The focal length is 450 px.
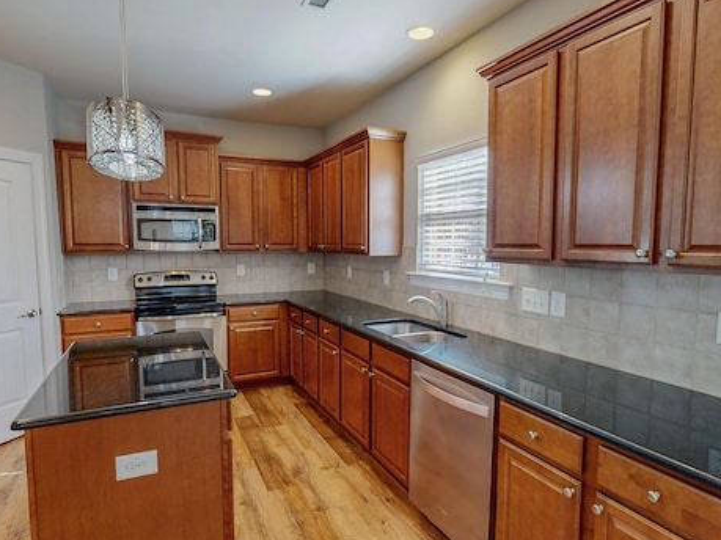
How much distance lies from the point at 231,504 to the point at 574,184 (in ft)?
5.99

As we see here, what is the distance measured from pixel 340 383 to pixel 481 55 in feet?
7.77

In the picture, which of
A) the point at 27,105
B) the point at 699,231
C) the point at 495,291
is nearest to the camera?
the point at 699,231

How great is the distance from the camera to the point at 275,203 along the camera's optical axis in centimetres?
475

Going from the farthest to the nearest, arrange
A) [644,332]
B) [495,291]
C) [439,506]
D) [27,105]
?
1. [27,105]
2. [495,291]
3. [439,506]
4. [644,332]

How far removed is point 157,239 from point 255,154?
1.43 metres

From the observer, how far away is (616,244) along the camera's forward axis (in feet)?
5.28

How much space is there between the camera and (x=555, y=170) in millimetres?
1842

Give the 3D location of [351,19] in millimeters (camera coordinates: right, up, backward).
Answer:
(-51, 1436, -2604)

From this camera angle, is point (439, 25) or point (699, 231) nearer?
point (699, 231)

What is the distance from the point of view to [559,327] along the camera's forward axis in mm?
2201

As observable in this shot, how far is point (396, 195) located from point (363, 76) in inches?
37.5

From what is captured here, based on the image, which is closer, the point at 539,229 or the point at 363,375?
the point at 539,229

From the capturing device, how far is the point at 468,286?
111 inches

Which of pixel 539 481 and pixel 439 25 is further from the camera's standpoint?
pixel 439 25

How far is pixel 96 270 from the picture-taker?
431 centimetres

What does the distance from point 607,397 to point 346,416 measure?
6.48 feet

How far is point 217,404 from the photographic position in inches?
65.9

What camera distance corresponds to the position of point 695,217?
53.8 inches

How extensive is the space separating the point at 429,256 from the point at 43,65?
10.3 ft

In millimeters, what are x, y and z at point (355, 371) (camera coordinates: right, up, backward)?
(-29, -685, -3020)

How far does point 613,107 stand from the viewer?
1.60 metres

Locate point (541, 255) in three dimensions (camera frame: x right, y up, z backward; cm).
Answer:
(78, 6, -191)
